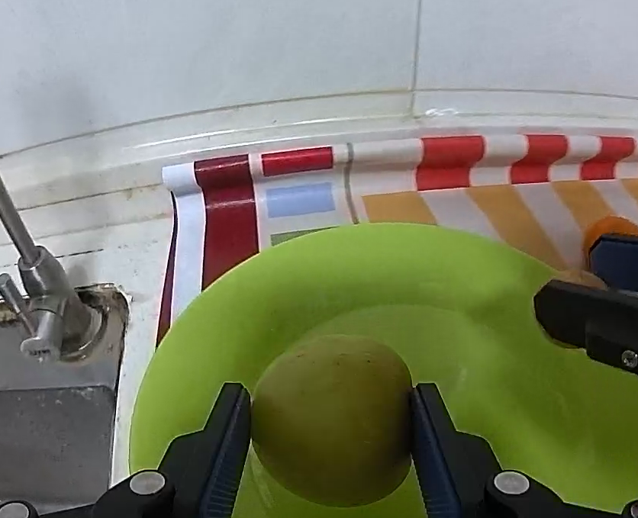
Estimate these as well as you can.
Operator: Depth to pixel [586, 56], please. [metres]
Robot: 0.264m
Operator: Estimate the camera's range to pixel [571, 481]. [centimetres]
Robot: 15.1cm
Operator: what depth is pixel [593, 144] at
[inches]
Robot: 11.2in
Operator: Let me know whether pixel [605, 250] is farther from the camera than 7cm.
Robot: yes
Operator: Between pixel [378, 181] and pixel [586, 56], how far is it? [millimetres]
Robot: 176mm
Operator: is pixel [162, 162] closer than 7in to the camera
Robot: no
